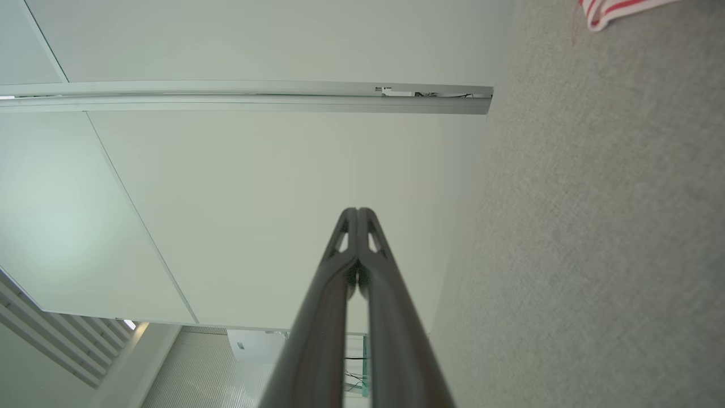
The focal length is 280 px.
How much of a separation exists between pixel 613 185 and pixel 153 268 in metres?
1.275

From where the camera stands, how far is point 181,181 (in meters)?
0.790

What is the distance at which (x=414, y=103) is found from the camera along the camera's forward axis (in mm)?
644

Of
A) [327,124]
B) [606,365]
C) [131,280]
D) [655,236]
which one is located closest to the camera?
[655,236]

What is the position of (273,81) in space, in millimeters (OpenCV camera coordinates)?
(-196, -271, 630)

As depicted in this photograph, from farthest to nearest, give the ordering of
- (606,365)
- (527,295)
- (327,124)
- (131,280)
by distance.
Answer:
(131,280) > (327,124) > (527,295) > (606,365)

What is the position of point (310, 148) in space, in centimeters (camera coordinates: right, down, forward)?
(-12.7, -13.5, 72.2)

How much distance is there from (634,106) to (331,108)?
1.921 ft

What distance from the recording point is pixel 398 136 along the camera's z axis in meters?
0.690

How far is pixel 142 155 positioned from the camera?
0.747 m

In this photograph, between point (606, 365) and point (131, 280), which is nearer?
point (606, 365)

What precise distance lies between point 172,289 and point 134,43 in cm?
88.4

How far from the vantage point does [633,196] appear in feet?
0.460

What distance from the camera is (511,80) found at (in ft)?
0.911

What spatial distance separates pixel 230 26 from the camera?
57.0 centimetres

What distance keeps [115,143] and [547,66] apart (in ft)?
3.122

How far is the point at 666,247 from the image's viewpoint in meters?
0.123

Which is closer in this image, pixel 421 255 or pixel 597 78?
pixel 597 78

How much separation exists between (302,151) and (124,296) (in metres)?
1.053

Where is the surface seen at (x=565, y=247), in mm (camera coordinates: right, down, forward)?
(145, 33, 191)

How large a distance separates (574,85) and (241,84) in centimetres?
64.6

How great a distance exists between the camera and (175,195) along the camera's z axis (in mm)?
818

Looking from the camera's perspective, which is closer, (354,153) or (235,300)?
(354,153)
